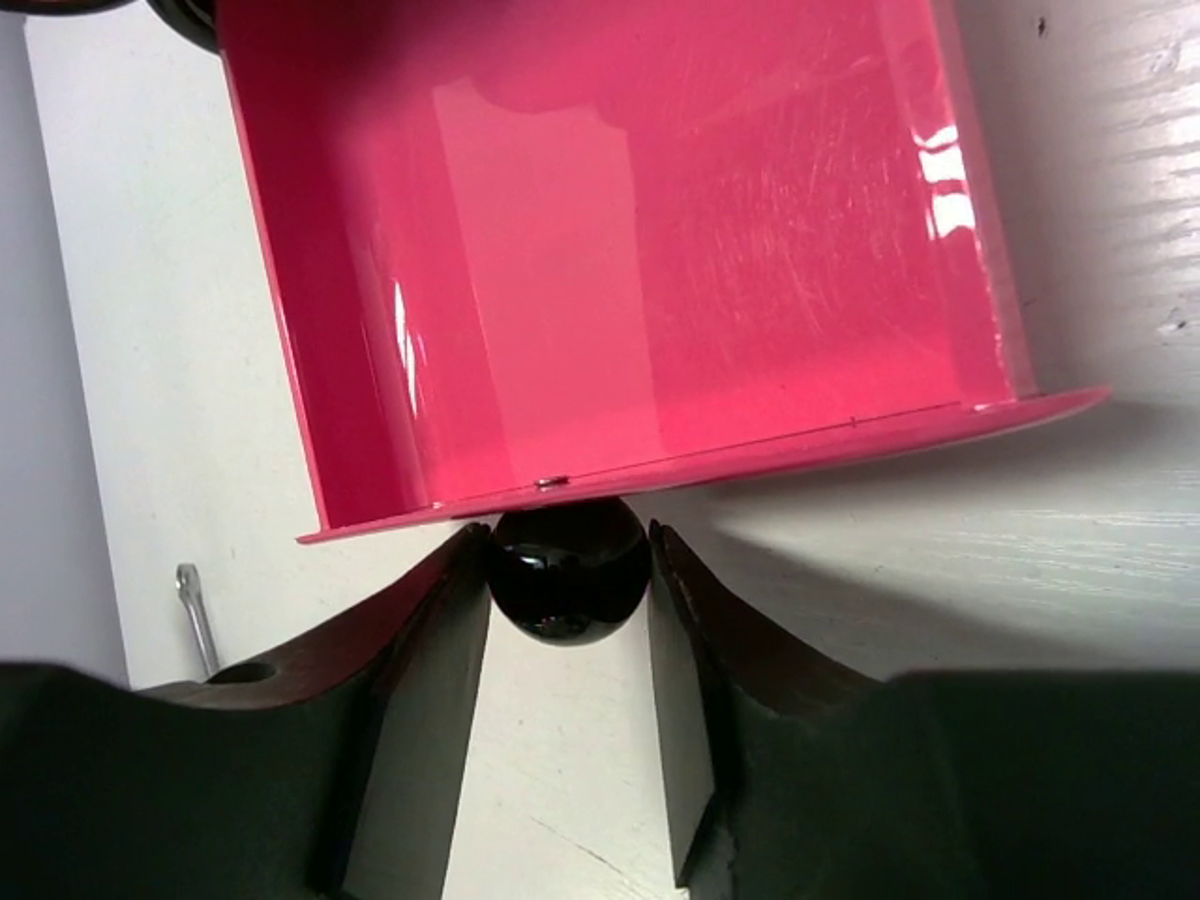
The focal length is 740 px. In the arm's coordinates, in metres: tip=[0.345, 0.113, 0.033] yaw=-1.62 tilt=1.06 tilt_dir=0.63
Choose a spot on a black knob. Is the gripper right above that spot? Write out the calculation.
Black knob: pixel (569, 567)
Going straight down, the gripper lands at: (643, 527)
Offset right in the image ≈ 0.016 m (as if seen from straight overhead; perspective puts the point's pixel left of the landing spot)
Offset up in the image ≈ 0.001 m
Image right, in the arm's axes = (cos(yaw), sin(yaw)) = (cos(-1.62), sin(-1.62)) = (-0.049, -0.999)
Image up, in the arm's axes = (-sin(yaw), cos(yaw)) = (0.999, -0.049)
Move = offset right × image right + offset up × image up = 0.016 × (-0.049, -0.999) + 0.001 × (0.999, -0.049) = (0.000, -0.016) m
Target = tip + move = (0.345, 0.113) + (0.000, -0.016) = (0.345, 0.097) m
Length of the move = √(0.000² + (-0.016)²) = 0.016 m
Lined up (within 0.02 m)? 0.016 < 0.02, so yes
